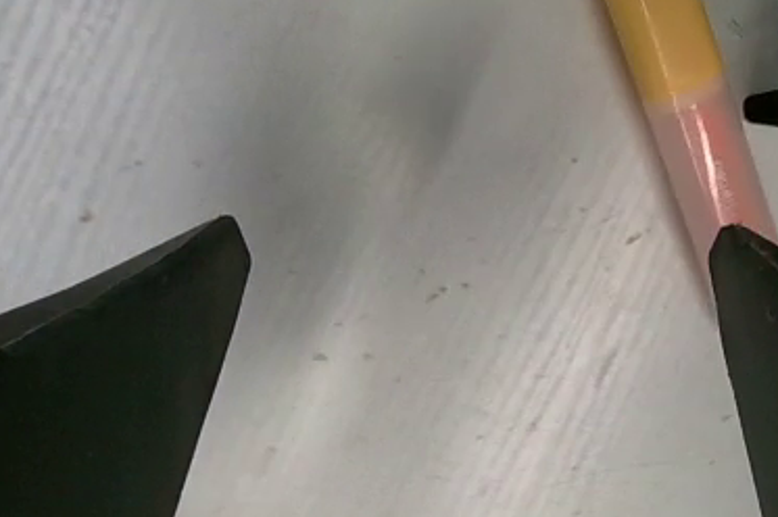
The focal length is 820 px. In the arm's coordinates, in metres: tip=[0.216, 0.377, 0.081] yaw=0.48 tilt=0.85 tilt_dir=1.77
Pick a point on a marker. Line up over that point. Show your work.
Marker: at (676, 78)
Where the gripper would land: (412, 199)
Offset right in the picture ≈ 0.064 m
Offset up in the picture ≈ 0.031 m
Picture right, in the arm's axes = (cos(yaw), sin(yaw)) = (cos(0.48), sin(0.48)) = (0.887, 0.462)
Picture up, in the arm's axes = (-sin(yaw), cos(yaw)) = (-0.462, 0.887)
Move = offset right · picture right + offset up · picture up = 0.064 · (0.887, 0.462) + 0.031 · (-0.462, 0.887) = (0.042, 0.057) m
Goal = tip + move = (0.216, 0.377) + (0.042, 0.057) = (0.258, 0.434) m
Distance to move = √(0.042² + 0.057²) = 0.071 m
Lined up before moving (within 0.02 m)? 0.071 ≥ 0.02, so no
